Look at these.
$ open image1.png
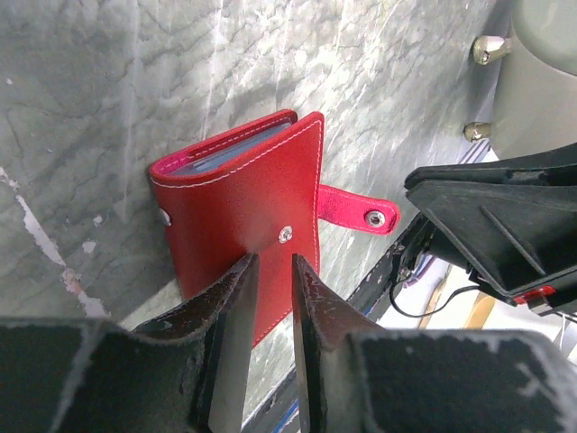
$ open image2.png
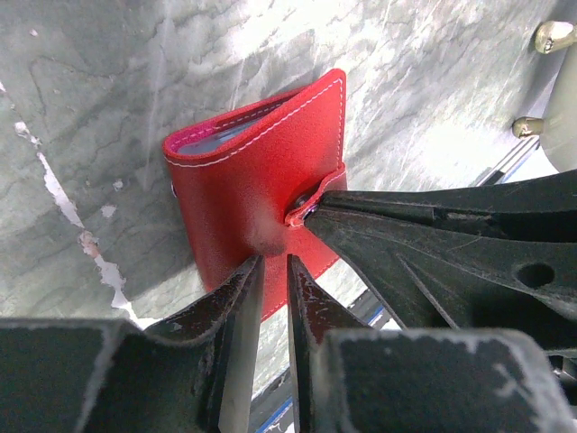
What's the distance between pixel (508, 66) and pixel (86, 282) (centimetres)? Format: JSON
{"answer_cm": 35.6}
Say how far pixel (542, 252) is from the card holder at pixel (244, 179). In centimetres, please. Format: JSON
{"answer_cm": 9.2}
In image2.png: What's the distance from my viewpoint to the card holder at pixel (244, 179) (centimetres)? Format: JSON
{"answer_cm": 11.7}
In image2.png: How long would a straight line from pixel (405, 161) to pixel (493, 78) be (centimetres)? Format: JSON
{"answer_cm": 12.8}
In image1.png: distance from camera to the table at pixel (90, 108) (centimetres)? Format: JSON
{"answer_cm": 9.4}
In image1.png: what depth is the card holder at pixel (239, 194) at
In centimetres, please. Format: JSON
{"answer_cm": 12.3}
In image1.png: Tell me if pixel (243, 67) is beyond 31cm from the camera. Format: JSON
{"answer": false}
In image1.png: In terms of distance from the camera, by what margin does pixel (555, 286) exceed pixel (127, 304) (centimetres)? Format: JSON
{"answer_cm": 5.8}
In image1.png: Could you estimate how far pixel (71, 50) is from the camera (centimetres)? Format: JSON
{"answer_cm": 8.5}
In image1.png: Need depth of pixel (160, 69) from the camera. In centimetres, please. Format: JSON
{"answer_cm": 10.5}
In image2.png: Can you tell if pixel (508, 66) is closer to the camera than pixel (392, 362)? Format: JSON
{"answer": false}
